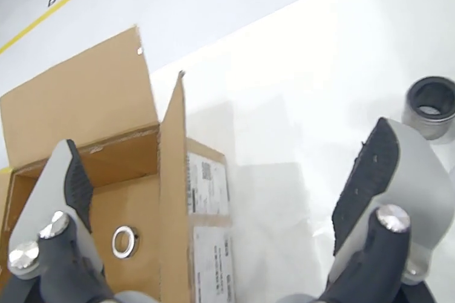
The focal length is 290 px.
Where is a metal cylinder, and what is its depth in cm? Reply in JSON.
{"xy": [433, 99], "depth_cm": 29.5}
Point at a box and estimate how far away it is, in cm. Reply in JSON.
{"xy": [132, 150], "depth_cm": 39.3}
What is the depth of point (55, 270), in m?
0.070
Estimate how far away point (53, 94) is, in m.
0.405
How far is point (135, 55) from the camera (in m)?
0.336
